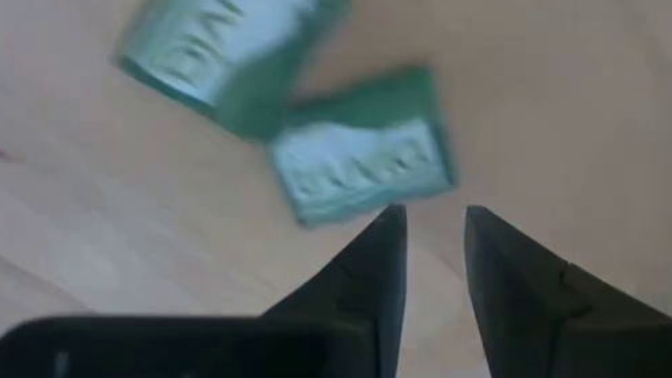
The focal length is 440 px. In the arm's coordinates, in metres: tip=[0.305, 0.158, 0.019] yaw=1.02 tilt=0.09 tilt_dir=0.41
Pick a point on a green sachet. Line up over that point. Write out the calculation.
Green sachet: pixel (237, 16)
Spot straight below the gripper: (423, 171)
Gap right in the picture ≈ -0.049 m
Gap up in the picture ≈ 0.046 m
Picture right, in the arm's axes = (cos(yaw), sin(yaw)) = (cos(1.02), sin(1.02)) = (0.523, 0.852)
Picture up, in the arm's axes = (-sin(yaw), cos(yaw)) = (-0.852, 0.523)
Move = gap right × picture right + gap up × picture up = -0.049 × (0.523, 0.852) + 0.046 × (-0.852, 0.523) = (-0.065, -0.018) m
Target = tip + move = (0.305, 0.158) + (-0.065, -0.018) = (0.240, 0.140) m
Distance to move = √((-0.065)² + (-0.018)²) = 0.067 m
Lined up before moving (within 0.02 m)? 0.067 ≥ 0.02, so no
